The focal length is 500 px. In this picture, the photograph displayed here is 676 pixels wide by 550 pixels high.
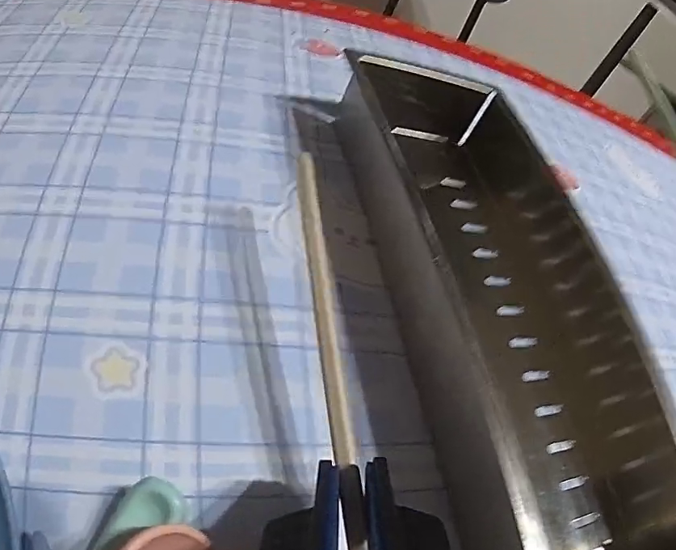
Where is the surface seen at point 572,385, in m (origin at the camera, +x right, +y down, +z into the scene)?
(0.103, 0.046, 0.198)

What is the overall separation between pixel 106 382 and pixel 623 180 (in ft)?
1.304

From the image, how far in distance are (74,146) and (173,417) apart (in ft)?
0.427

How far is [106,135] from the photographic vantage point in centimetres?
20.0

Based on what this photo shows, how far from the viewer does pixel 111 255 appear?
16.4 cm

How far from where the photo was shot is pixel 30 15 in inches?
9.82

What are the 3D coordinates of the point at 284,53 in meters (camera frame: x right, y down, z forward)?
(-0.033, -0.140, 0.290)

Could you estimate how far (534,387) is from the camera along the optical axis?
0.624 feet

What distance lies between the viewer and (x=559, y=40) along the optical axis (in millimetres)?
1150

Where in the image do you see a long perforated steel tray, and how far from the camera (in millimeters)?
(551, 354), 205 millimeters

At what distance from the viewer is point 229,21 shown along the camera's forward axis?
30.0 cm

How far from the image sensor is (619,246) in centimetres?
29.1

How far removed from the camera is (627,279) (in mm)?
271

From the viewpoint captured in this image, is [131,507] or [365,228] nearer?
[131,507]

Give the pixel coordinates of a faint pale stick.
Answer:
[320, 274]

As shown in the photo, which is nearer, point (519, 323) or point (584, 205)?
point (519, 323)

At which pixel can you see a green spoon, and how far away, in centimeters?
(142,507), 10.4 centimeters

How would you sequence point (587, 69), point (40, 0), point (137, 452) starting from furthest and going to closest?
point (587, 69), point (40, 0), point (137, 452)

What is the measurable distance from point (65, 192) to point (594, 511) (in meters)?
0.244

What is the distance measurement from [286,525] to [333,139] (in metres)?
0.197
